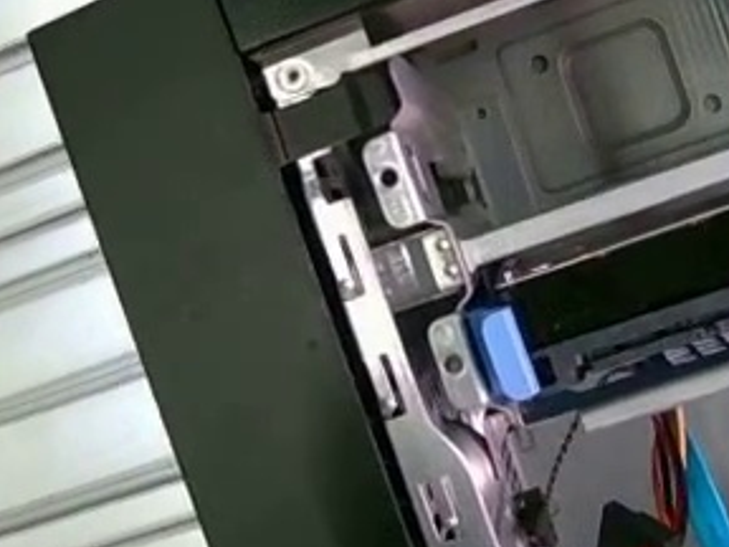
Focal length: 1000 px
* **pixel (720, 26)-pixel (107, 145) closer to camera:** pixel (107, 145)
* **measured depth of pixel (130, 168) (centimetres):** 18
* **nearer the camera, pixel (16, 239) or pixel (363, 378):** pixel (363, 378)
